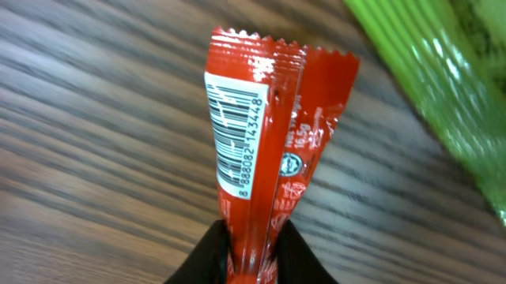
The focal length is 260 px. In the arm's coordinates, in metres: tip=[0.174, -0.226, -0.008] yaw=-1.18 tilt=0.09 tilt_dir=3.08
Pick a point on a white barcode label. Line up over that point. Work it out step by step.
White barcode label: pixel (236, 95)
Going straight down, the gripper lands at: (250, 233)
Gap right in the picture ≈ -0.004 m
Gap up in the picture ≈ 0.055 m
Picture right, in the arm's axes = (cos(yaw), sin(yaw)) = (cos(-1.18), sin(-1.18)) = (0.381, -0.925)
Picture up, in the arm's axes = (-sin(yaw), cos(yaw)) = (0.925, 0.381)
Move = gap right × picture right + gap up × picture up = -0.004 × (0.381, -0.925) + 0.055 × (0.925, 0.381) = (0.049, 0.025) m
Target = tip + move = (0.174, -0.226) + (0.049, 0.025) = (0.223, -0.201) m
Length of the move = √(0.049² + 0.025²) = 0.055 m
Lined up already (within 0.02 m)? 0.055 ≥ 0.02, so no
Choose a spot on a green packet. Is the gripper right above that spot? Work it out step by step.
Green packet: pixel (438, 38)
Going straight down, the gripper lands at: (250, 233)
Gap right in the picture ≈ 0.044 m
Gap up in the picture ≈ 0.068 m
Picture right, in the arm's axes = (cos(yaw), sin(yaw)) = (cos(-1.18), sin(-1.18)) = (0.381, -0.925)
Picture up, in the arm's axes = (-sin(yaw), cos(yaw)) = (0.925, 0.381)
Move = gap right × picture right + gap up × picture up = 0.044 × (0.381, -0.925) + 0.068 × (0.925, 0.381) = (0.080, -0.015) m
Target = tip + move = (0.174, -0.226) + (0.080, -0.015) = (0.254, -0.241) m
Length of the move = √(0.080² + (-0.015)²) = 0.081 m
Lined up (within 0.02 m)? 0.081 ≥ 0.02, so no
